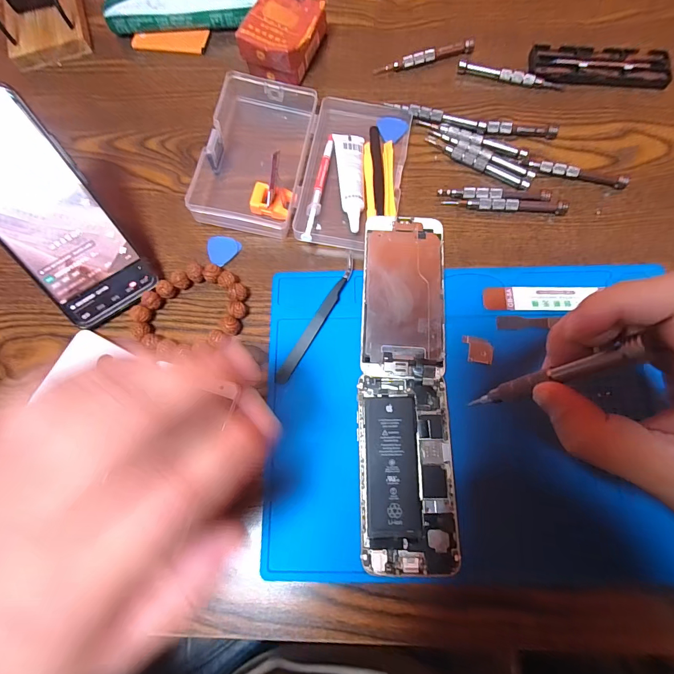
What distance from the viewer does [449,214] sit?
319 millimetres

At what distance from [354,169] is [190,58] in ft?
0.779

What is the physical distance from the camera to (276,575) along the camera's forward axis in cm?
24.6

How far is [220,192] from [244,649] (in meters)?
0.493

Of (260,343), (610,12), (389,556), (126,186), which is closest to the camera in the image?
(389,556)

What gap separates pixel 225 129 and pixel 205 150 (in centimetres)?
5.2

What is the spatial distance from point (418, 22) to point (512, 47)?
0.102 meters

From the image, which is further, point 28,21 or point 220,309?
point 28,21

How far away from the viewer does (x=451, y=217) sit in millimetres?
318

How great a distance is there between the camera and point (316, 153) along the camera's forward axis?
33.3 centimetres

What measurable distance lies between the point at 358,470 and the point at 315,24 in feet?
1.327

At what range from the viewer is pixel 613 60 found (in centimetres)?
35.2

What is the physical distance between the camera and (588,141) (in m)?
0.336

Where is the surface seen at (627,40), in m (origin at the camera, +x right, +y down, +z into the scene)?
(0.297, -0.304, 0.369)

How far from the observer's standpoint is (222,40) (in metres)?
0.392

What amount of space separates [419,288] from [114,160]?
12.52 inches

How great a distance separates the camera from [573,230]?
0.311 metres

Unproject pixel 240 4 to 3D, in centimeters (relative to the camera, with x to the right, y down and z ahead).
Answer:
(-10.0, -34.3, 37.2)

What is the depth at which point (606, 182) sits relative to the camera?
32.1 centimetres

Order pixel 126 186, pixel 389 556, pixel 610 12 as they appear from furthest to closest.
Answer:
pixel 610 12 > pixel 126 186 > pixel 389 556

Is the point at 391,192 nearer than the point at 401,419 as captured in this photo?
No

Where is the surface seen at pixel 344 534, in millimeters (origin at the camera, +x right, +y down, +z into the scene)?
(5, 136, 248)

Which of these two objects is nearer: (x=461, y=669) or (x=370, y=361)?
(x=370, y=361)
